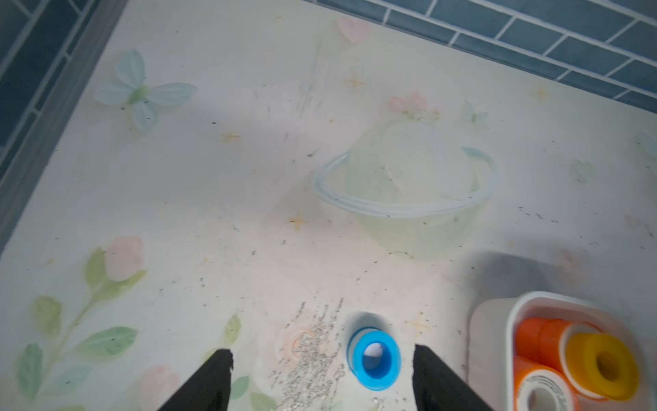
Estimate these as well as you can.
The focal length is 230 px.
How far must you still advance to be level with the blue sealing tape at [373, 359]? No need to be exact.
4 inches
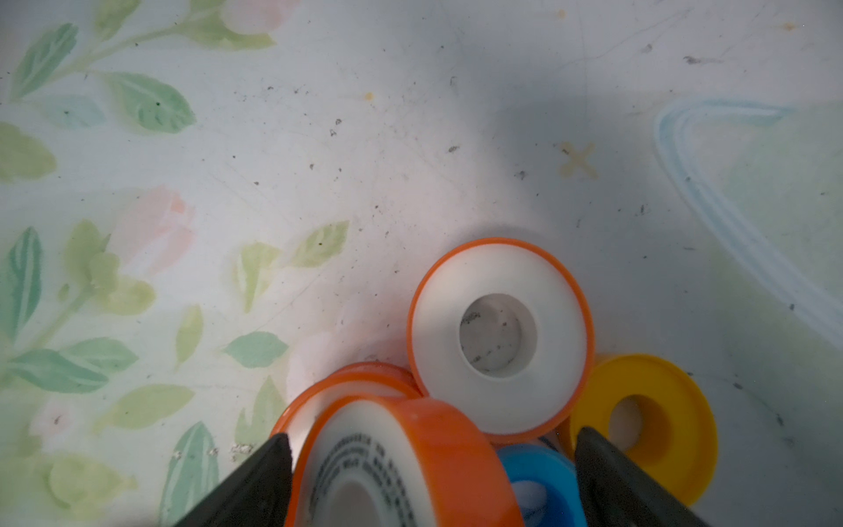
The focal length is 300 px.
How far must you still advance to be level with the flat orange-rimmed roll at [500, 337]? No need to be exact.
2 inches
